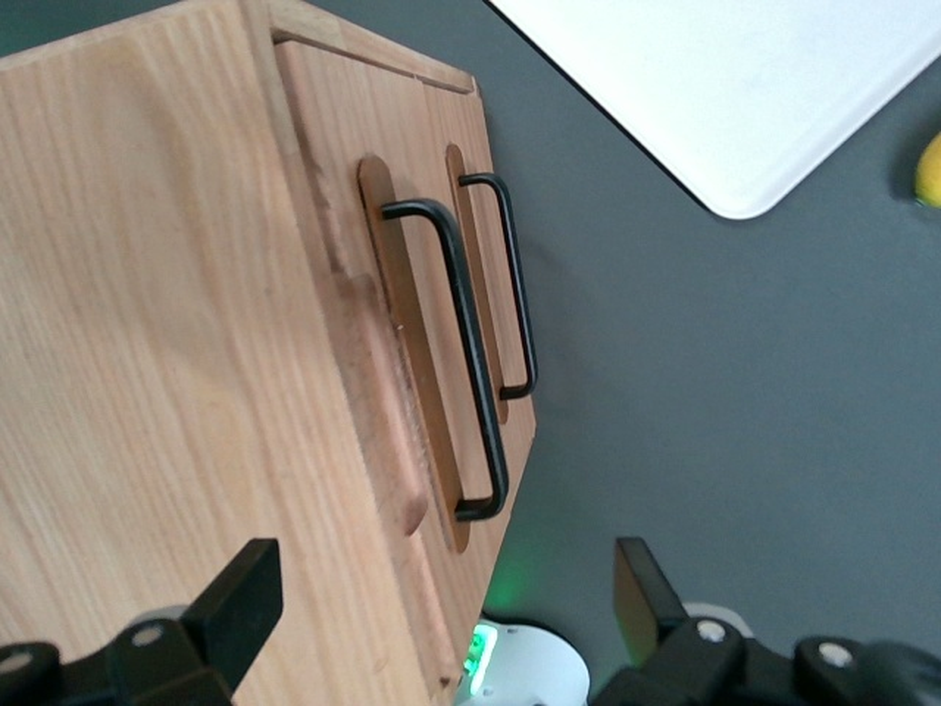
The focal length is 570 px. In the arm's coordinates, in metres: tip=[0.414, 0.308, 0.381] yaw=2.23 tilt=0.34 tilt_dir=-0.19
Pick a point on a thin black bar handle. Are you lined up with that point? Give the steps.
Thin black bar handle: at (469, 353)
Spot straight below the gripper: (580, 264)
Offset right in the picture ≈ -0.026 m
Offset up in the picture ≈ 0.012 m (as if seen from straight overhead; perspective puts the point's pixel below the landing spot)
Picture right, in the arm's axes = (cos(yaw), sin(yaw)) = (cos(2.23), sin(2.23)) = (-0.612, 0.790)
Picture up, in the arm's axes = (-sin(yaw), cos(yaw)) = (-0.790, -0.612)
Move = offset right · picture right + offset up · picture up = -0.026 · (-0.612, 0.790) + 0.012 · (-0.790, -0.612) = (0.006, -0.028) m
Goal = tip + move = (0.414, 0.308) + (0.006, -0.028) = (0.420, 0.280) m
Distance to move = √(0.006² + (-0.028)²) = 0.029 m
Lined up (within 0.02 m)? 0.029 ≥ 0.02, so no
